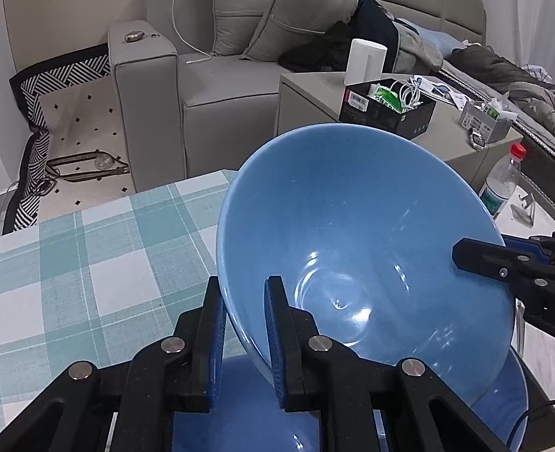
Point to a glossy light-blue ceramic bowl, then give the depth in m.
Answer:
(359,245), 0.207 m

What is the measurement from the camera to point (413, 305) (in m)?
0.184

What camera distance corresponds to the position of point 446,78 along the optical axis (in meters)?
1.199

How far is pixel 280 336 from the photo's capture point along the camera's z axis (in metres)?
0.086

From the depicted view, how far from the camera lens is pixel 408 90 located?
55.2cm

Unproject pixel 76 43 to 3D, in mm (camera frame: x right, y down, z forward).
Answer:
(-945, -882, 1032)

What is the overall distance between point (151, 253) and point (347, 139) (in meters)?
0.280

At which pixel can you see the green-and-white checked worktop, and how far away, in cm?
(31,266), 30.6 cm

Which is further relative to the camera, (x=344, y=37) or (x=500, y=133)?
(x=344, y=37)

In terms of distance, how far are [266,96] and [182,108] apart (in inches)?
11.03

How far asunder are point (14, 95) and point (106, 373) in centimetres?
158.3

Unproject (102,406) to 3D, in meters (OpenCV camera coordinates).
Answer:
(-0.044, 0.049, 0.060)

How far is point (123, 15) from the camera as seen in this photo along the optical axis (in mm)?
1057

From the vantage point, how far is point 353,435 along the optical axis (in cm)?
5.0

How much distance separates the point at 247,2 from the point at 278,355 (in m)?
1.375

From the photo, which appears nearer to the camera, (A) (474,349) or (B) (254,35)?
(A) (474,349)

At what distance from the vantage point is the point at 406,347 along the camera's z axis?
170mm

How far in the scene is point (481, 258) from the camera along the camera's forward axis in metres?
0.144

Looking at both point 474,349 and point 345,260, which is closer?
point 474,349
